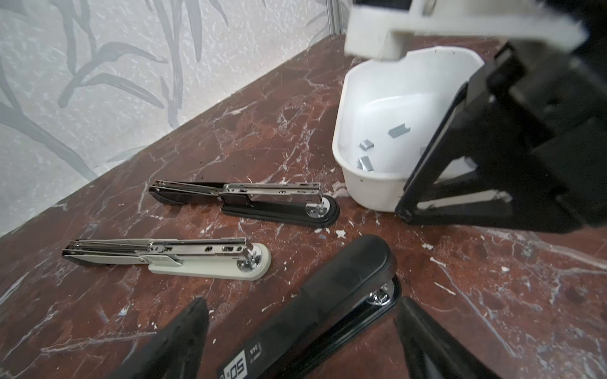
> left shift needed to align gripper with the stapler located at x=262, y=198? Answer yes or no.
yes
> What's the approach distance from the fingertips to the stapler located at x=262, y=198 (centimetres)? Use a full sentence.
In the pointing direction, the distance still to close between the jaws and the stapler located at x=262, y=198 is 16.5 centimetres.
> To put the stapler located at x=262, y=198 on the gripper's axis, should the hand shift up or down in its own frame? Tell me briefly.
You'd move down.
